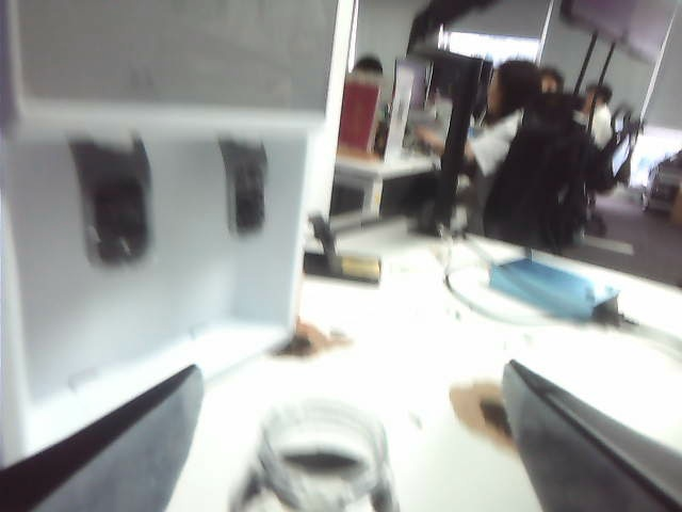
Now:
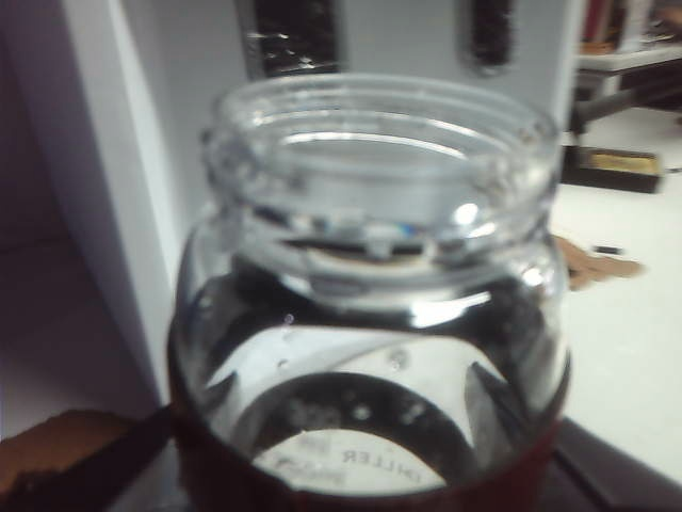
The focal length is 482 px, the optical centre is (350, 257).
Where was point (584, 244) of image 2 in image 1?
[326, 332]
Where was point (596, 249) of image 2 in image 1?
[332, 334]
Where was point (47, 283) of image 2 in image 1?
out of view
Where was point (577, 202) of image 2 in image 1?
[324, 298]
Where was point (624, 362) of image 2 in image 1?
[335, 407]
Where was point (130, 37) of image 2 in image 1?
[5, 249]
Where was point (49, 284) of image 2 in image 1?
out of view
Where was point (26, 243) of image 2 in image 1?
out of view
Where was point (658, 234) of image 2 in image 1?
[370, 319]
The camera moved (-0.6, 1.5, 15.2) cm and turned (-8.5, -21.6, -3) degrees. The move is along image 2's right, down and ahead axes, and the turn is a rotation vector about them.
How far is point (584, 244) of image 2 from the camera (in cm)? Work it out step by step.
In image 1: (326, 332)
Lens distortion: small
With the camera's turn undone = (326, 332) rotated by (8.5, 21.6, 3) degrees = (511, 265)
Parallax in x = 511 - 584 = -73 px
Pixels from centre = 511 - 350 = 161 px
Depth = (focal length * move right - pixels from centre * move ahead) / parallax = (482 * (-0.6) - 161 * 15.2) / (-73) = (-289.2 - 2447.2) / (-73) = -2736.4 / (-73) = 37.5 cm
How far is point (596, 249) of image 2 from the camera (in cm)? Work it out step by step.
In image 1: (332, 334)
Lens distortion: small
With the camera's turn undone = (332, 334) rotated by (8.5, 21.6, 3) degrees = (517, 267)
Parallax in x = 517 - 596 = -79 px
Pixels from centre = 517 - 350 = 167 px
Depth = (focal length * move right - pixels from centre * move ahead) / parallax = (482 * (-0.6) - 167 * 15.2) / (-79) = (-289.2 - 2538.4) / (-79) = -2827.6 / (-79) = 35.8 cm
